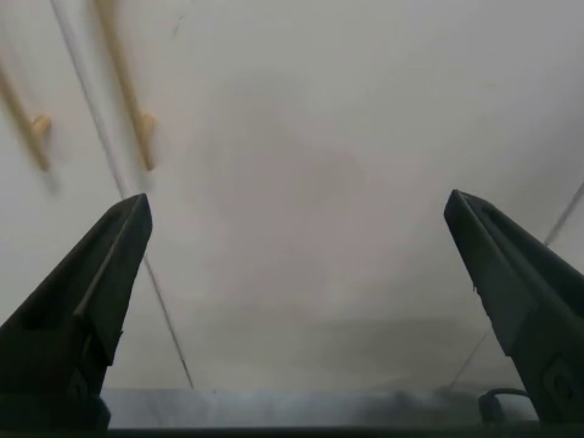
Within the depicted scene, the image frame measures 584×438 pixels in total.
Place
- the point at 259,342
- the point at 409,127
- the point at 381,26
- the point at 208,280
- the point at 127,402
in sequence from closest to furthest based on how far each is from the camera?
the point at 381,26
the point at 409,127
the point at 208,280
the point at 259,342
the point at 127,402

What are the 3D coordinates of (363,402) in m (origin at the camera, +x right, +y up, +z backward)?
(0.134, -0.349, -0.755)

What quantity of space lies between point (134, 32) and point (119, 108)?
0.196 ft

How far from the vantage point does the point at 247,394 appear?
0.761 m

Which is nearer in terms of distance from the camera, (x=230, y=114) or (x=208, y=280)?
(x=230, y=114)

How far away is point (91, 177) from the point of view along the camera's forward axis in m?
0.332

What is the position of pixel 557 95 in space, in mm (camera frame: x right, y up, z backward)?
(193, 90, -297)

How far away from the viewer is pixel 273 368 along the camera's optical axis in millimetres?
602

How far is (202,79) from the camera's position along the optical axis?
10.84 inches

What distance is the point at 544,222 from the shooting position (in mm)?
390

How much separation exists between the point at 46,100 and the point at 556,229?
1.521ft

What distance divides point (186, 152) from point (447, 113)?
20.3 centimetres

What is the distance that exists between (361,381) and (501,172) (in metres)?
0.431

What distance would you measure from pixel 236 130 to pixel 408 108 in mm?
130

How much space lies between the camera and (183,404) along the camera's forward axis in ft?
2.442

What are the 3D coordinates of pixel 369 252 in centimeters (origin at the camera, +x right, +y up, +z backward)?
(7.9, -3.5, -41.3)

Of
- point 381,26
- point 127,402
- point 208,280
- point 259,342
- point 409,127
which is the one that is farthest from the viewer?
point 127,402

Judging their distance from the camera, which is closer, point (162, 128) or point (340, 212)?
point (162, 128)

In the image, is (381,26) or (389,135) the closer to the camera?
(381,26)

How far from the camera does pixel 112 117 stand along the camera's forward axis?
29.3 centimetres

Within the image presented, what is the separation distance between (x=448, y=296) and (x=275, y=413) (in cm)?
43.7

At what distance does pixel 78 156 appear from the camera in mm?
316

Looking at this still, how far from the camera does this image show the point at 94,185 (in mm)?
338
